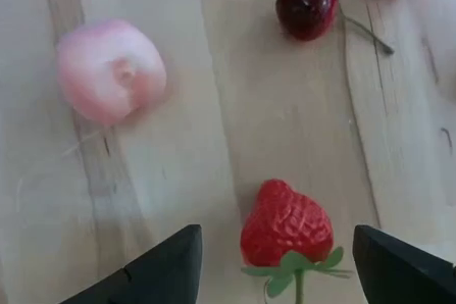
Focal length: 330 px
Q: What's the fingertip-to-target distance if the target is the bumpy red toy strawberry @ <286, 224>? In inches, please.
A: 0.2 in
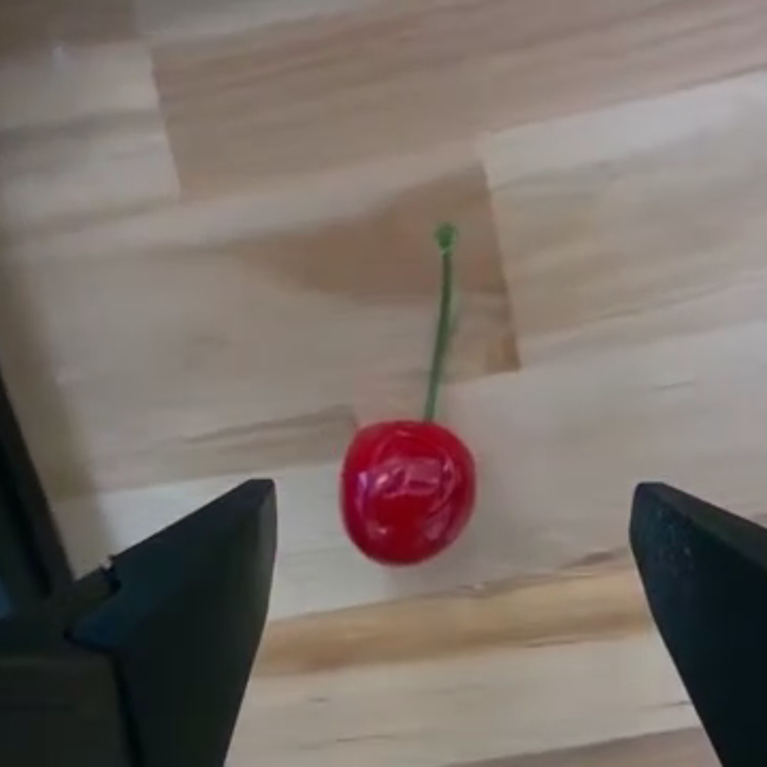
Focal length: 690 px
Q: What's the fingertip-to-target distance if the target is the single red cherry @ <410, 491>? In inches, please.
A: 0.5 in
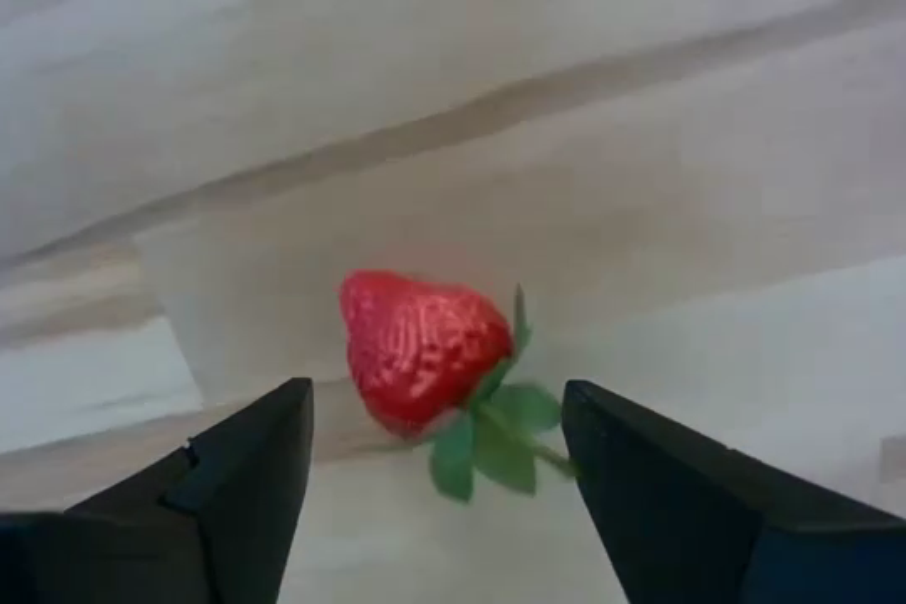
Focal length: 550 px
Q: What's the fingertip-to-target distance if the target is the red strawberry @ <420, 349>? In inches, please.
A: 0.4 in
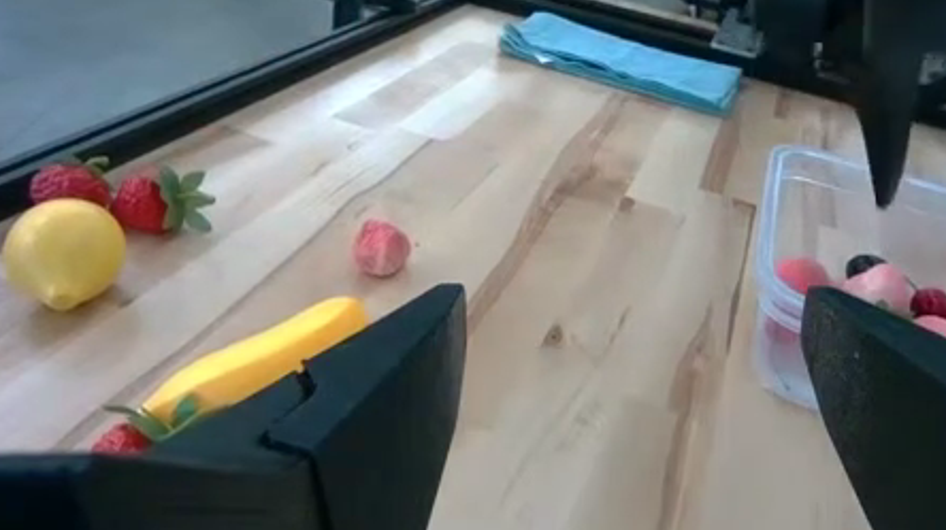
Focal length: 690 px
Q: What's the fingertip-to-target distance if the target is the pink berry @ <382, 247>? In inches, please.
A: 10.6 in
